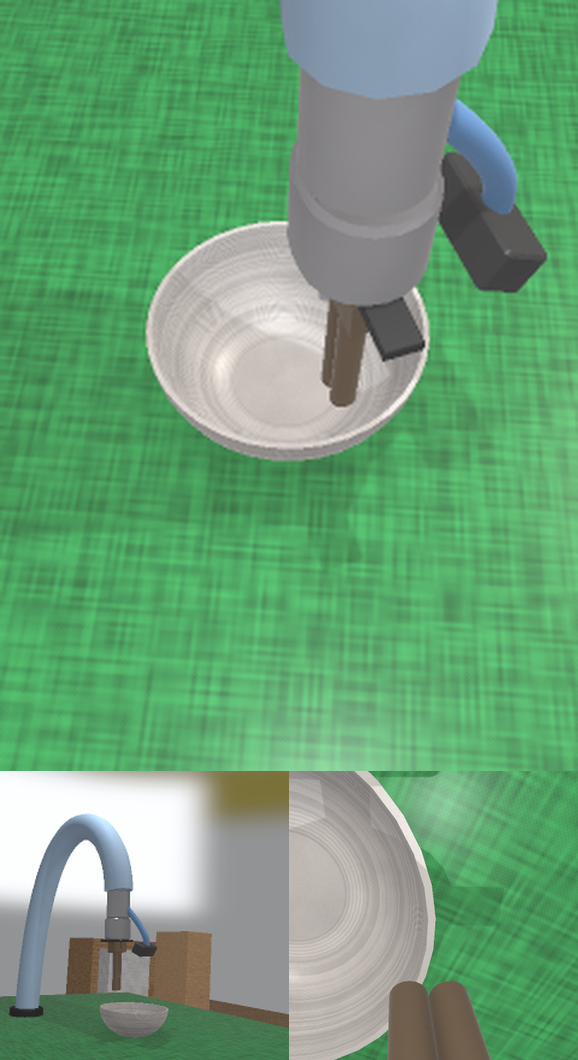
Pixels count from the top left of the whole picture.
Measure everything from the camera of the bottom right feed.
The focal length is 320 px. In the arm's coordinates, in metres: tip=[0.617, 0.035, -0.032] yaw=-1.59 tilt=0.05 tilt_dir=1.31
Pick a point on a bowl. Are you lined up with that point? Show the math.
Bowl: at (290, 913)
Where the gripper would land: (422, 923)
Gap right in the image ≈ -0.076 m
Gap up in the image ≈ -0.013 m (measured parallel to the ground, though from here the point appears above the landing spot)
Image right, in the arm's axes = (cos(yaw), sin(yaw)) = (cos(-1.59), sin(-1.59)) = (-0.019, -1.000)
Image up, in the arm's axes = (-sin(yaw), cos(yaw)) = (1.000, -0.019)
Move = gap right × image right + gap up × image up = -0.076 × (-0.019, -1.000) + (-0.013) × (1.000, -0.019) = (-0.012, 0.076) m
Target = tip + move = (0.617, 0.035) + (-0.012, 0.076) = (0.605, 0.111) m
Distance to move = √((-0.012)² + 0.076²) = 0.077 m
Lined up (within 0.02 m)? 0.077 ≥ 0.02, so no
